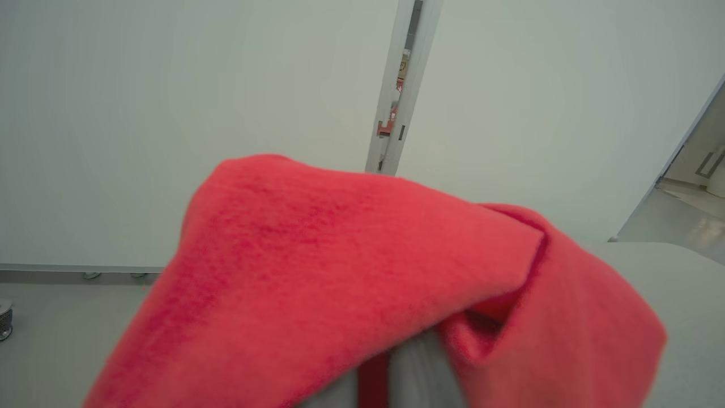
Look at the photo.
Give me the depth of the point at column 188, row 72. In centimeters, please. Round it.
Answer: roughly 49 centimeters
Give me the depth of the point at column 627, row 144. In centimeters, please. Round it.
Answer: roughly 82 centimeters
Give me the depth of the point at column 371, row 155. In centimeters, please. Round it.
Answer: roughly 66 centimeters
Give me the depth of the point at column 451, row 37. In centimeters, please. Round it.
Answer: roughly 57 centimeters
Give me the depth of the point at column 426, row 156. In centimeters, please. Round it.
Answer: roughly 69 centimeters
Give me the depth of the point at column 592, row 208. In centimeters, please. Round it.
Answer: roughly 92 centimeters
